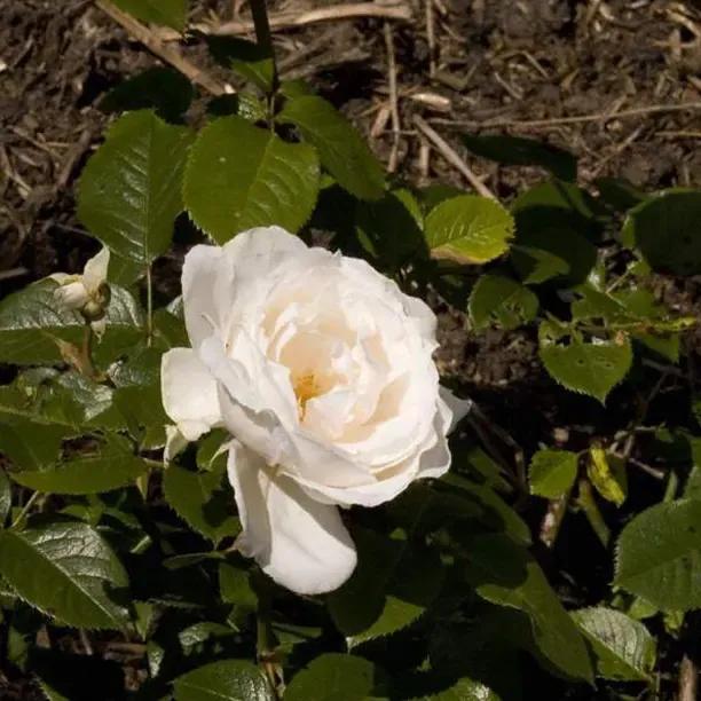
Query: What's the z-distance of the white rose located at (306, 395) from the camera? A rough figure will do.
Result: 52 cm
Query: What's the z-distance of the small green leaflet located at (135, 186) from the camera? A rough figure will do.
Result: 61 cm
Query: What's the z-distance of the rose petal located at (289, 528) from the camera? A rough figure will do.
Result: 50 cm
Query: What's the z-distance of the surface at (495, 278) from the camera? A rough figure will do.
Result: 65 cm
